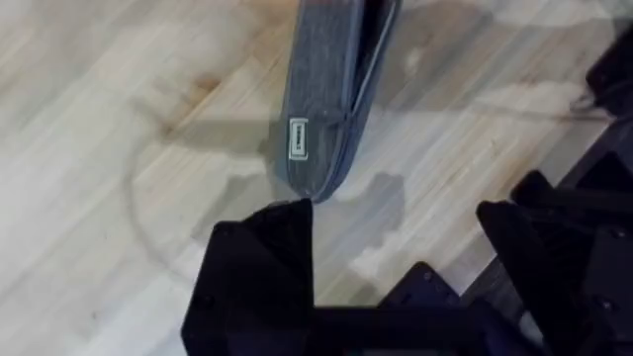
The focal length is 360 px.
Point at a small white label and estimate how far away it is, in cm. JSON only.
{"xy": [298, 152], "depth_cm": 32.0}
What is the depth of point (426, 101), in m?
0.40
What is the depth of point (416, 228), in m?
0.41
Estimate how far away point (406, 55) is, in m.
0.39
